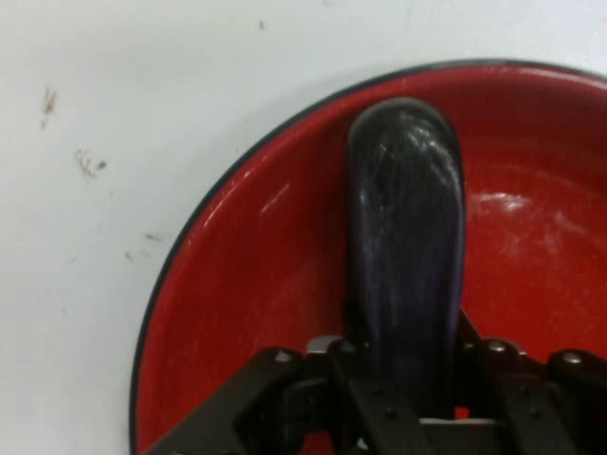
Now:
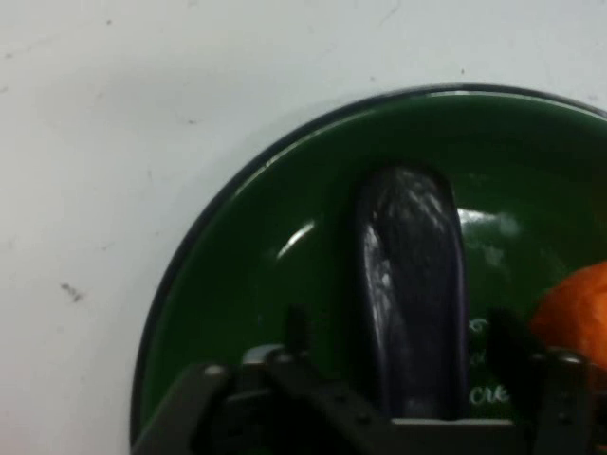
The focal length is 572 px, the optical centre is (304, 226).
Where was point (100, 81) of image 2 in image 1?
out of view
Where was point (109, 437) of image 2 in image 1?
out of view
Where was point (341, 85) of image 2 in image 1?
out of view
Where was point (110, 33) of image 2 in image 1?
out of view
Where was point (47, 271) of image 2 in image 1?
out of view
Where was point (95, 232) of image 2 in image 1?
out of view
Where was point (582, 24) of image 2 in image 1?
out of view
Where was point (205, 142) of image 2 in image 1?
out of view
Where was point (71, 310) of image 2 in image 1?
out of view
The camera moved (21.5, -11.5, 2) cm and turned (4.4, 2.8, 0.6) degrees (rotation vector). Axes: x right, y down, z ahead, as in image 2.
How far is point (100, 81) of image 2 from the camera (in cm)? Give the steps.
In image 1: out of view, so can't triangulate
Depth ≈ 25.9 cm
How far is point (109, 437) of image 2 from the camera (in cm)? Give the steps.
In image 1: out of view, so can't triangulate
Depth ≈ 22.0 cm
